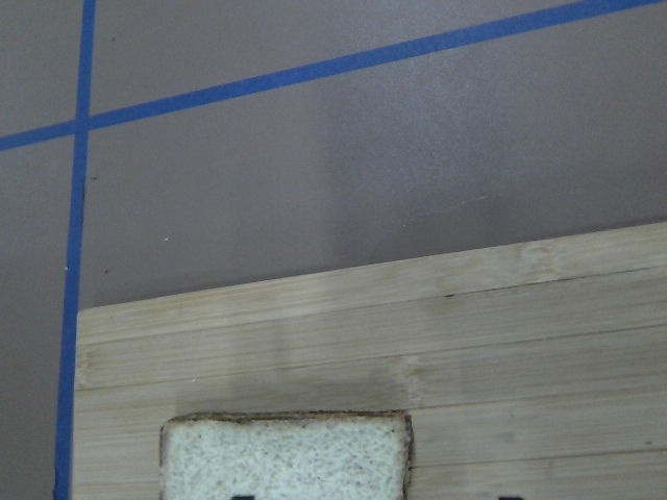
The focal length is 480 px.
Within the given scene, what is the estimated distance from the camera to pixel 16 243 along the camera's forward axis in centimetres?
30.4

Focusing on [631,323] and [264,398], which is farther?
[264,398]

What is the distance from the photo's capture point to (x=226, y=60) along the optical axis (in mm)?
294

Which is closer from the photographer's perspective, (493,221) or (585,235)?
(585,235)

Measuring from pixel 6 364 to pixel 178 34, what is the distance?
22.8 centimetres

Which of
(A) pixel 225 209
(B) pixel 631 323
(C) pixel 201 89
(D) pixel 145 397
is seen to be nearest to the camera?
(B) pixel 631 323

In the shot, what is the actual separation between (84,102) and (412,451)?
0.952ft

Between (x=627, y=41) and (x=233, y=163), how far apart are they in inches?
8.38

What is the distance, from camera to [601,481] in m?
0.18

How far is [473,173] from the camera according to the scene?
0.24 metres

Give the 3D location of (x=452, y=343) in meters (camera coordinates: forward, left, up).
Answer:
(0.209, -0.051, -0.041)

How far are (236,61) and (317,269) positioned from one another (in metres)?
0.14

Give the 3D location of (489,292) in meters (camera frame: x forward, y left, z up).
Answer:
(0.209, -0.067, -0.019)

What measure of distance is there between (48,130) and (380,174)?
0.744ft

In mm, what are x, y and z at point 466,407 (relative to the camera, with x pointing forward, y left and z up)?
(202, -55, -67)

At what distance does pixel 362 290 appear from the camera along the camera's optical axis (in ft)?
0.74

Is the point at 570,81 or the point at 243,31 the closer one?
the point at 570,81

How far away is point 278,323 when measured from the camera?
0.757 ft

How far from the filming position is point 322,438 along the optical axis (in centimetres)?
19.9

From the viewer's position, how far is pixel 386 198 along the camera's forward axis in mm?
249

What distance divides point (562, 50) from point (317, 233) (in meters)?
0.15

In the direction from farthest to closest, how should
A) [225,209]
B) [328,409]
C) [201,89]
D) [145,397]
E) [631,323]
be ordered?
[201,89] → [225,209] → [145,397] → [328,409] → [631,323]

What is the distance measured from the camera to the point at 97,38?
326mm
